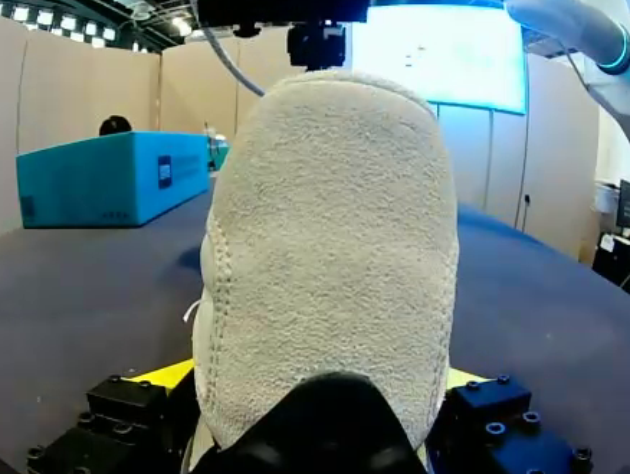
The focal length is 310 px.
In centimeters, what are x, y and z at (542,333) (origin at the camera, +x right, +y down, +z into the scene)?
(17.1, 7.0, 17.2)

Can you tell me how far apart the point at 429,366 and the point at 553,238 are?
2.830 meters

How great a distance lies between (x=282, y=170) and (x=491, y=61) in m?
1.810

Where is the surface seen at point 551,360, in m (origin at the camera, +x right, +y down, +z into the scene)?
(0.155, 0.079, 0.142)

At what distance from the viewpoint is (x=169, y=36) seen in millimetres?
4400

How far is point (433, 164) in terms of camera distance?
3.29 inches

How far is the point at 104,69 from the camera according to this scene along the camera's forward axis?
1.752m

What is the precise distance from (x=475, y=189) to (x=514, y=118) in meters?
0.701

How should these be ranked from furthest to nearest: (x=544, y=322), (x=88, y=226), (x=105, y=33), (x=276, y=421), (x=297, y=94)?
(x=105, y=33) → (x=88, y=226) → (x=544, y=322) → (x=297, y=94) → (x=276, y=421)

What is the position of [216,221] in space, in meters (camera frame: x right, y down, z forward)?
(-0.028, -0.005, 0.084)

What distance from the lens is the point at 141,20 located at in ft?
12.581

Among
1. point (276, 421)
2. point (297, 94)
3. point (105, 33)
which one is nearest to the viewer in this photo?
point (276, 421)

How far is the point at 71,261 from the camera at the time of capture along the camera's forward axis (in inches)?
10.31

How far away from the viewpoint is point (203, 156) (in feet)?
2.219

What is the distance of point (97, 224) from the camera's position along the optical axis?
0.389 metres

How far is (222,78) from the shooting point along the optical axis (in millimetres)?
2236

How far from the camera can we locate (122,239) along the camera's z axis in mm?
342

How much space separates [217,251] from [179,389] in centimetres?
5.0

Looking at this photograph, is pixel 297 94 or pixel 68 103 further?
pixel 68 103

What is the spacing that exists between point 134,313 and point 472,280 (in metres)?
0.294

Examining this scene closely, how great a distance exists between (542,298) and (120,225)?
0.542 meters

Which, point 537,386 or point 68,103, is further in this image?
point 68,103

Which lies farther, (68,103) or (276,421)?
(68,103)
